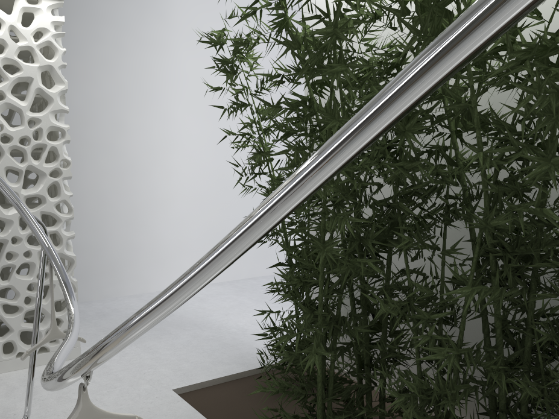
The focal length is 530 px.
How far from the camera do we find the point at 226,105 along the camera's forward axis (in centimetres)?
799

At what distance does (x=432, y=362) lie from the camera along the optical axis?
264cm

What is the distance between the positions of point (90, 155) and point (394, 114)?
21.8ft

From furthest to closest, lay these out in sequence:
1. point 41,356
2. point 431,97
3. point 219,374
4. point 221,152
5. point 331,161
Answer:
point 221,152
point 41,356
point 219,374
point 431,97
point 331,161

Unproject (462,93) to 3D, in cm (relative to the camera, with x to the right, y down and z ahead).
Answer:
(84, -54, 247)

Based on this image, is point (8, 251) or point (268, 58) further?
point (268, 58)

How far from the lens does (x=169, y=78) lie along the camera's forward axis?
749 centimetres

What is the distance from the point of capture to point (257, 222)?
1.13m

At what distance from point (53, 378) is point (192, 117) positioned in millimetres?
6294

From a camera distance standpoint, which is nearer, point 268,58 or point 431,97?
point 431,97

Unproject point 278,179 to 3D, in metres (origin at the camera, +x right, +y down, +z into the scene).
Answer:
(-0.01, -0.21, 3.79)

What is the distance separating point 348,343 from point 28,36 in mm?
3603

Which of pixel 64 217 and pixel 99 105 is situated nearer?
pixel 64 217

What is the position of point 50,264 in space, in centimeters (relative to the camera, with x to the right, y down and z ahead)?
(-140, 34, 327)

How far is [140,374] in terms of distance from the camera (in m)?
4.32

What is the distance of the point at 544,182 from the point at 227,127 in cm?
621

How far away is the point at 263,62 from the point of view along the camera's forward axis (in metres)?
8.32

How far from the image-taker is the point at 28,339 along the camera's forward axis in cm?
502

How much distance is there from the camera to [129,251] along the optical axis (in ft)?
23.8

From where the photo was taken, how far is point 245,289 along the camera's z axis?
7.47m

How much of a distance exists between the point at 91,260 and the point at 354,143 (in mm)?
6638

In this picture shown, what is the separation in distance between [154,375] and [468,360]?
2775 mm

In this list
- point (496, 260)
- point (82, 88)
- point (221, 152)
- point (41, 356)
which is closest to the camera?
point (496, 260)
